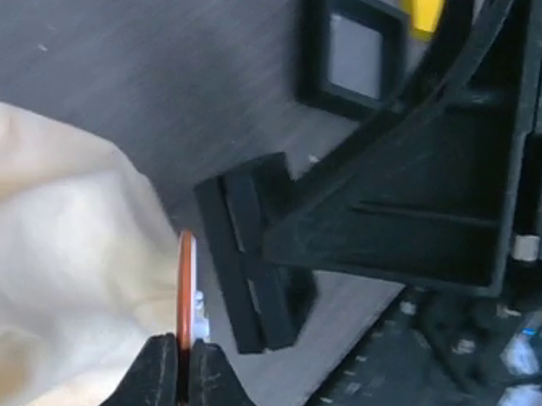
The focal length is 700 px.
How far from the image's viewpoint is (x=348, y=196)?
0.803 feet

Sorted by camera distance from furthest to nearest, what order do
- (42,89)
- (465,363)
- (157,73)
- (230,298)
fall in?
(465,363) > (157,73) > (42,89) > (230,298)

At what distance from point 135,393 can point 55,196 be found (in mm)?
172

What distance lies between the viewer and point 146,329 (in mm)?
310

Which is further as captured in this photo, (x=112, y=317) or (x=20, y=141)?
(x=20, y=141)

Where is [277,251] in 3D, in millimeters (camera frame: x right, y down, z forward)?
(2, 18, 252)

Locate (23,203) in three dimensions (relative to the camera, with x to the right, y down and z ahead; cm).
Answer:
(-8.9, 0.0, 24.3)

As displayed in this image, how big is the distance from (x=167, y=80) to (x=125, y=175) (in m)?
0.075

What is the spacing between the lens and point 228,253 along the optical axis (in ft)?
0.855

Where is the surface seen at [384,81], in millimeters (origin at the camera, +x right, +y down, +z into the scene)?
(68, -74, 449)

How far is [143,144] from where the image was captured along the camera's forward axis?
0.348 metres

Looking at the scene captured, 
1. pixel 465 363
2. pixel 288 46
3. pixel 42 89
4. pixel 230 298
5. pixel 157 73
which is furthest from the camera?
pixel 465 363

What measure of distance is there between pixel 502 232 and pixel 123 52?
20.7 cm

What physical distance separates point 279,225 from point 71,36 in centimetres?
15.8

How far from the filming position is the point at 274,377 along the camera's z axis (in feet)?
1.221

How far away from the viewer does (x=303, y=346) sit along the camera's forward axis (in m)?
0.387

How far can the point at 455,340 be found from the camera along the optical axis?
448mm

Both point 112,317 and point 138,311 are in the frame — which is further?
point 138,311

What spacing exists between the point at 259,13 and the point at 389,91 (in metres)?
0.095

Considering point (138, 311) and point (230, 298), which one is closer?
point (230, 298)

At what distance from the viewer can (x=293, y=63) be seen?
416 mm

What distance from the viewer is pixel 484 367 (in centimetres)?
45.9

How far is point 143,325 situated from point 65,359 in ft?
0.243
